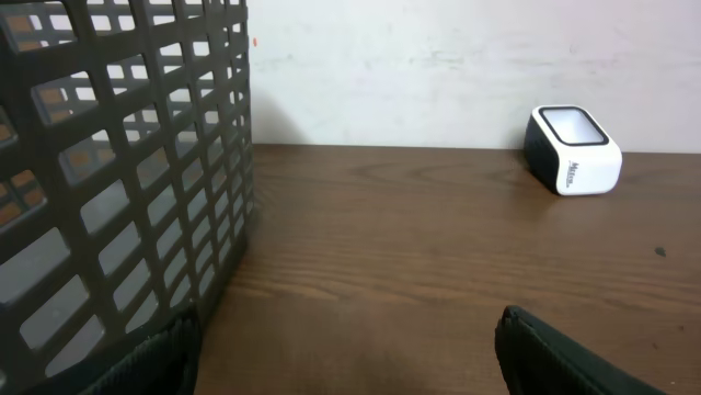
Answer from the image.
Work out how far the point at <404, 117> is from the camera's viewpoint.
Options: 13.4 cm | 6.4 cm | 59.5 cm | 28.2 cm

59.5 cm

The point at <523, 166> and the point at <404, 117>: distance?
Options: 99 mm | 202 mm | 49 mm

202 mm

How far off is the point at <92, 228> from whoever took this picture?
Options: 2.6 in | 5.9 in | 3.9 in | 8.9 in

5.9 in

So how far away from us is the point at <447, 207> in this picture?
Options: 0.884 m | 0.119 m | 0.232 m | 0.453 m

0.453 m

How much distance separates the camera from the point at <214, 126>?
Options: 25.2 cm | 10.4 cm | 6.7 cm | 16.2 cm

25.2 cm

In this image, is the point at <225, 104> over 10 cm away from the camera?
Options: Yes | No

Yes

